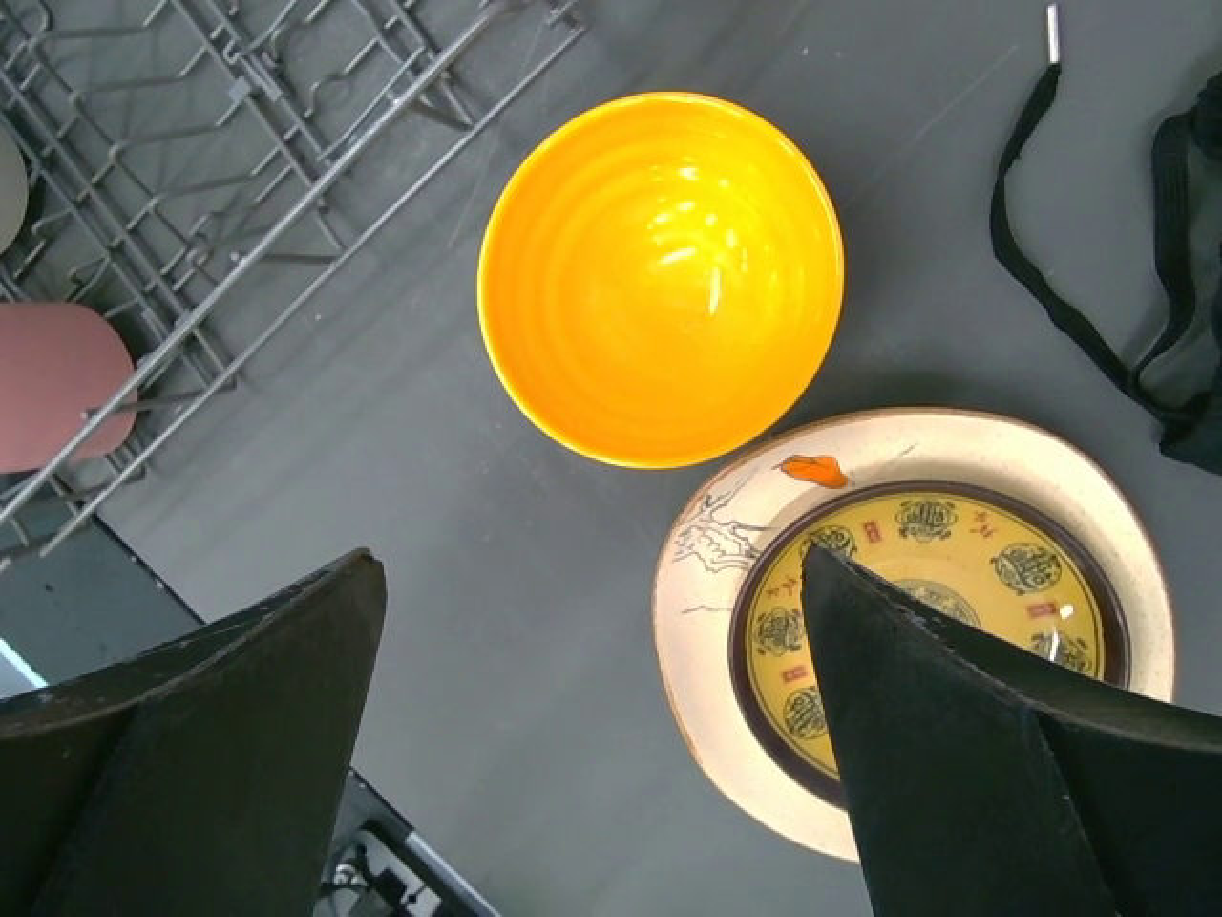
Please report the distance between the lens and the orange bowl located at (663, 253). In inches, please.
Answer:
Roughly 11 inches from the viewpoint.
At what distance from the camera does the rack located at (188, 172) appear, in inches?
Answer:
15 inches.
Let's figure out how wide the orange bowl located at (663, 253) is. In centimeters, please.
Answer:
My estimate is 13 centimeters.
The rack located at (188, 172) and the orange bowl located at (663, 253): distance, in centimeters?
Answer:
Estimated: 25 centimeters.
